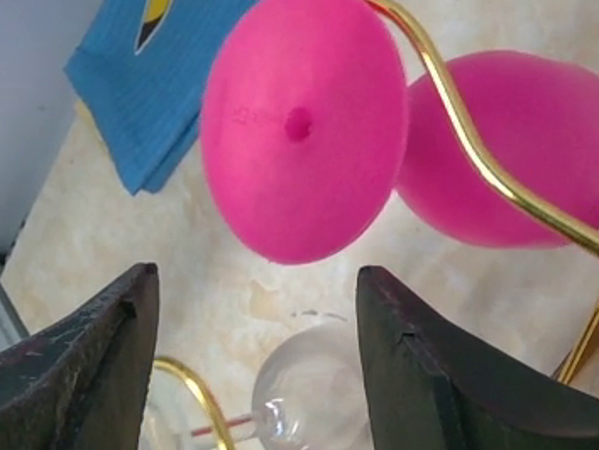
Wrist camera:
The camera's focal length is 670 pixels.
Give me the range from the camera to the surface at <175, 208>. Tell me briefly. Along the camera's viewing axis, the surface at <175, 208> is 0.597 m out.
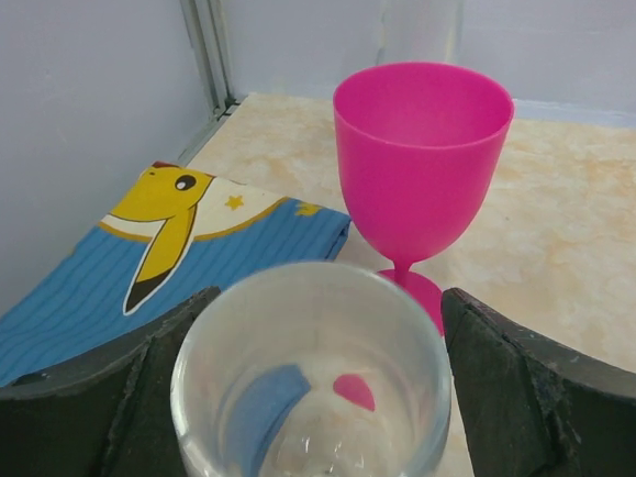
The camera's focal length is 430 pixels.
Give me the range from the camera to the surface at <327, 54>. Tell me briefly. Along the camera's viewing axis, the surface at <327, 54> is 0.551 m out.
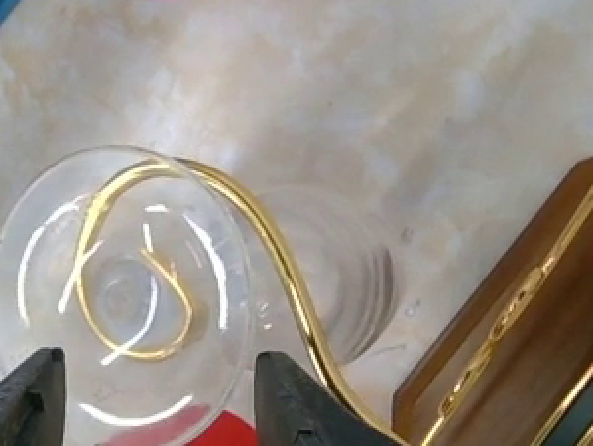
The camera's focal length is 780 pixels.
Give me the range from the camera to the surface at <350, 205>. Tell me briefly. Along the camera's viewing axis, the surface at <350, 205> is 0.430 m out.
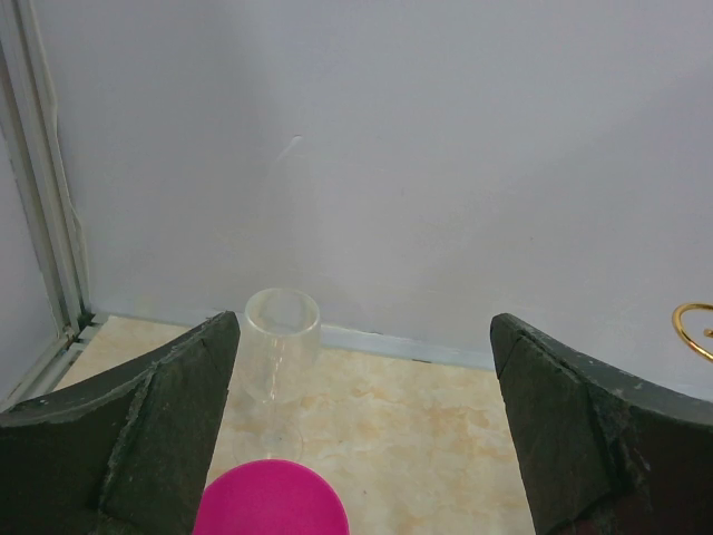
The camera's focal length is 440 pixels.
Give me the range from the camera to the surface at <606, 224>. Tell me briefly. Along the camera's viewing axis, the surface at <606, 224> is 0.499 m out.
